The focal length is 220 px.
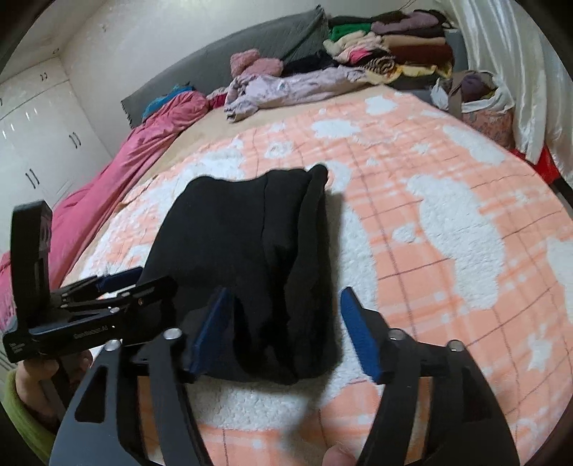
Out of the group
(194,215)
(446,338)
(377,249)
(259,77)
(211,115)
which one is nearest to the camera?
(446,338)

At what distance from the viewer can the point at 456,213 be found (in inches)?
6.87

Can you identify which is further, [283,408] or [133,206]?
[133,206]

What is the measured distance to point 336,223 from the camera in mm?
223

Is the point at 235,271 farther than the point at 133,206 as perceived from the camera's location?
No

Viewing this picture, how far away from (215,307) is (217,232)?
0.320 ft

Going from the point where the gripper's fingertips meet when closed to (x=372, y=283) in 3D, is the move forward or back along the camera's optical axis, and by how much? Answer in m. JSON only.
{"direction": "forward", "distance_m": 0.032}

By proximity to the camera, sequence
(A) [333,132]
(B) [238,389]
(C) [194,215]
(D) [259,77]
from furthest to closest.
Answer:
1. (D) [259,77]
2. (A) [333,132]
3. (C) [194,215]
4. (B) [238,389]

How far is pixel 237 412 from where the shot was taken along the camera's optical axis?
0.417 ft

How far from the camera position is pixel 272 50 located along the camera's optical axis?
4.392ft

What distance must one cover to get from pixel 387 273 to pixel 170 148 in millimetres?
1132

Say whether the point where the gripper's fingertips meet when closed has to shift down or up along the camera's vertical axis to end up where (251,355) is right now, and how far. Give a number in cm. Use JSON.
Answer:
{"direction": "down", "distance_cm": 3.5}

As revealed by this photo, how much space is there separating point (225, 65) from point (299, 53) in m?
0.64

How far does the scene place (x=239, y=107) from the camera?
76.6 cm

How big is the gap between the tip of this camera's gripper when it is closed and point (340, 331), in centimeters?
5.4

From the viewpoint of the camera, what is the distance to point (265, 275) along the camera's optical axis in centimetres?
14.6

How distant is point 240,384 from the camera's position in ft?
0.47

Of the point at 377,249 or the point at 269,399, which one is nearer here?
the point at 269,399

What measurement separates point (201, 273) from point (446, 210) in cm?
23.9

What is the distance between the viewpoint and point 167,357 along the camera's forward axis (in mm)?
57

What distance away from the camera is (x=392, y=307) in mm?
144

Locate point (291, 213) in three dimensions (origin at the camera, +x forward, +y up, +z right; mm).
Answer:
(177, 18, 5)

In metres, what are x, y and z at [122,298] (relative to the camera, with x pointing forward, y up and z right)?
(0.118, -0.044, -0.114)

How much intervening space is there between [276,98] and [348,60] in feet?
2.94

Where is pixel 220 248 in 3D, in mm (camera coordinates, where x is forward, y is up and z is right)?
(167, -10, -51)

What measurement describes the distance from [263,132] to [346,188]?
0.38m

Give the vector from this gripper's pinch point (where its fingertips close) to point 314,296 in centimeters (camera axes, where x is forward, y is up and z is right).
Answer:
(0.8, -0.3, 1.8)
